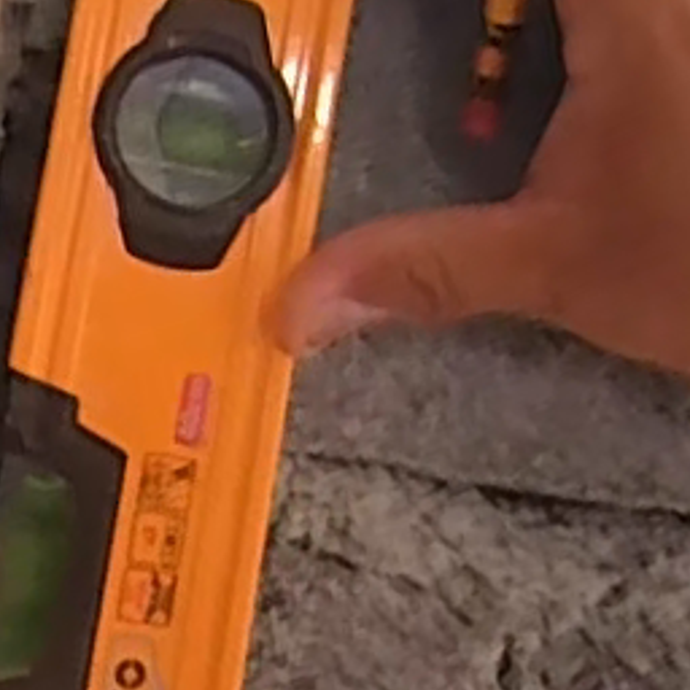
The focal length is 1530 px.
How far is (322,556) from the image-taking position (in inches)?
14.38

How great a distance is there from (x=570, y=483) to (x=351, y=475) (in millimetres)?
53

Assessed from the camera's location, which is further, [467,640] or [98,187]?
[467,640]

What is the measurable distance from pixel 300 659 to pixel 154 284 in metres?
0.098

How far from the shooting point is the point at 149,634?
32.8cm

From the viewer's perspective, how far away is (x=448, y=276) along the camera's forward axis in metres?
0.324

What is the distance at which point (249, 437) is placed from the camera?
331 mm

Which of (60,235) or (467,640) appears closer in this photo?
(60,235)

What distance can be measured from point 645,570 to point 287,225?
13.1 centimetres

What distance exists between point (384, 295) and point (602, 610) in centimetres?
11.5

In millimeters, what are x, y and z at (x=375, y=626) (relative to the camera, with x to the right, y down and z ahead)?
(7, 66, 367)

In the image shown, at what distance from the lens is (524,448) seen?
0.371 m

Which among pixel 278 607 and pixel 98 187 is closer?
pixel 98 187

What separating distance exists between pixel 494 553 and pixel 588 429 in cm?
3.8

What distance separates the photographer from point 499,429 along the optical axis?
14.59 inches

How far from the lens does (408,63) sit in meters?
0.368

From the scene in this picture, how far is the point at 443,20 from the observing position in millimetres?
371

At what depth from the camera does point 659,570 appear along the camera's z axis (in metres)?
0.385

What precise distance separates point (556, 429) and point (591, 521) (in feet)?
0.096

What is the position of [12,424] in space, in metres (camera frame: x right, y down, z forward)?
(-0.070, 0.017, 0.324)

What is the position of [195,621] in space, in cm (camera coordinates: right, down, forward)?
(-3.2, 5.8, 32.9)
